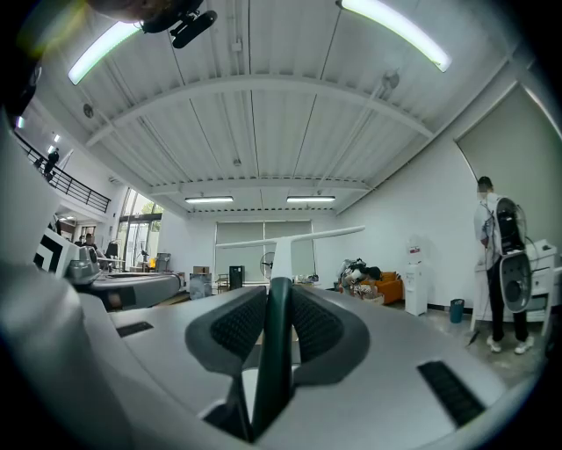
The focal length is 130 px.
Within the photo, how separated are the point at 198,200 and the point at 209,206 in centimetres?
134.5

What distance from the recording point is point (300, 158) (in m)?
2.16

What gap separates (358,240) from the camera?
3.47 metres

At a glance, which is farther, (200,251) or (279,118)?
(200,251)

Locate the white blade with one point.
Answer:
[313,235]

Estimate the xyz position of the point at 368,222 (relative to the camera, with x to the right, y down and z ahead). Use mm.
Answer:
(2251, 5, 3087)

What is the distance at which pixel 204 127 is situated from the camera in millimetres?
1374

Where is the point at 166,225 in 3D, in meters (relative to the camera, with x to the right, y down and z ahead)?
(-4.265, 0.105, 3.982)

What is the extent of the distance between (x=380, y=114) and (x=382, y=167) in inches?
53.77

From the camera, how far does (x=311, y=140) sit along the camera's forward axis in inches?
69.66

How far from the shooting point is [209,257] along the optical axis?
388.7 centimetres

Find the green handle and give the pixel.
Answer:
(274, 352)

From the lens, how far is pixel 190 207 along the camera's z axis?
3863 mm

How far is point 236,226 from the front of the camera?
4.36m

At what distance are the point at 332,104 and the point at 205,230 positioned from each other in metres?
4.64

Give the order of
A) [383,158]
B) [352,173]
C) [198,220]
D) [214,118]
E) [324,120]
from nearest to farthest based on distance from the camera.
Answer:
[214,118], [324,120], [383,158], [352,173], [198,220]

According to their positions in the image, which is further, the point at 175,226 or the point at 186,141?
the point at 175,226

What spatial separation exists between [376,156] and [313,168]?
1218mm

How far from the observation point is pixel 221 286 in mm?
3290
